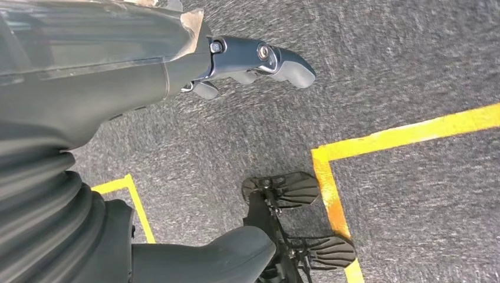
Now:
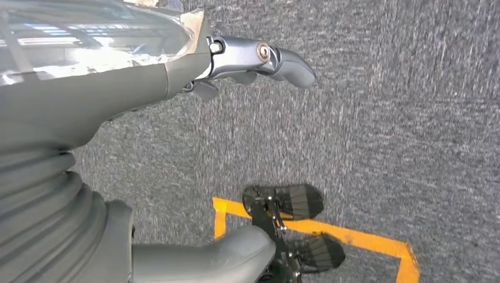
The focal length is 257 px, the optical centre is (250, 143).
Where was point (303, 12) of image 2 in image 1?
out of view
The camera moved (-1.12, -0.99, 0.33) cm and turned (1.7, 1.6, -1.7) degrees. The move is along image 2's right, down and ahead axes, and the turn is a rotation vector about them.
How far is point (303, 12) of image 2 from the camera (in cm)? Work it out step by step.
Same point in image 1: out of view, so can't triangulate
Estimated depth ≈ 46.1 cm
